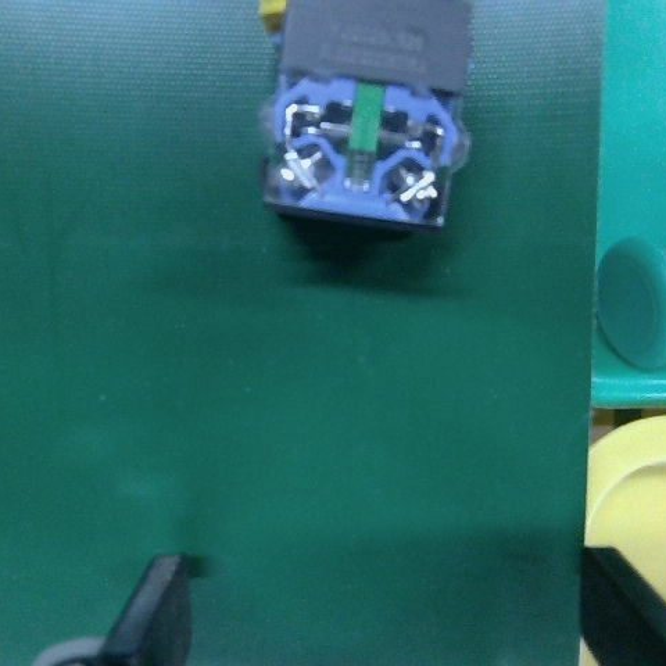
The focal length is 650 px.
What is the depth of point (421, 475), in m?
0.145
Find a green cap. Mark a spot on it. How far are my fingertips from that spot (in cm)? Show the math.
Where the fingertips would meet: at (380, 565), depth ≈ 16.0 cm
Green cap: at (643, 304), depth ≈ 18.4 cm
Forward = object depth - fingertip depth = 18.4 - 16.0 = 2.4 cm
Right of the fingertips ≈ 7.6 cm
Down from the fingertips ≈ -6.6 cm
Straight-line distance = √(forward² + right² + down²) = √(2.4² + 7.6² + (-6.6)²) = 10.3 cm
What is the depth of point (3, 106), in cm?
12.9
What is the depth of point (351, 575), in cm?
14.7
